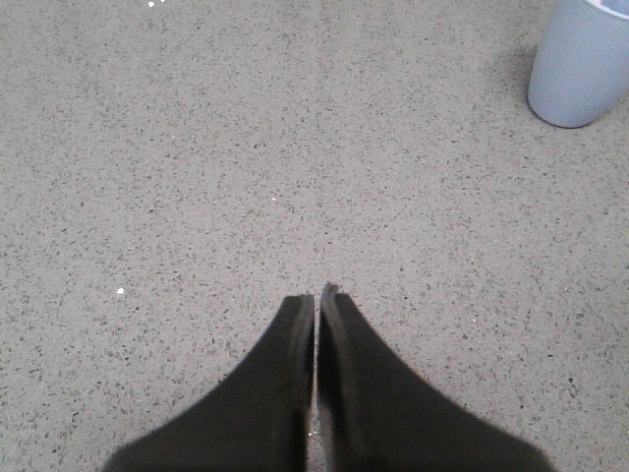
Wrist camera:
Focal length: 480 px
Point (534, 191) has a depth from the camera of 34.3 centimetres.
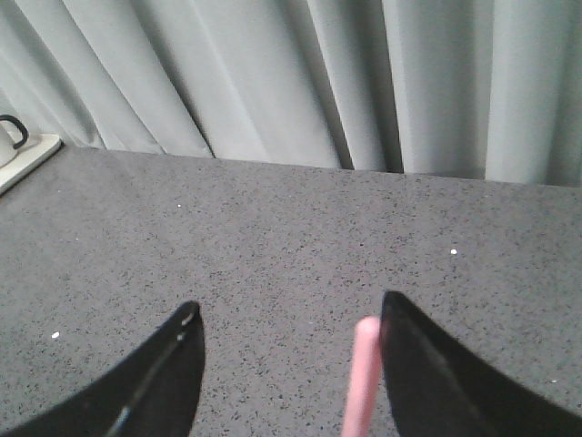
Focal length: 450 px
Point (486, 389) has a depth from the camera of 7.1 centimetres.
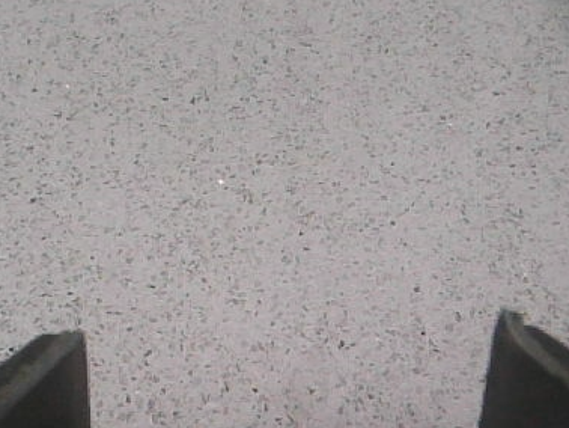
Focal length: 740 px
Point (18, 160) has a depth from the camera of 34.4 centimetres.
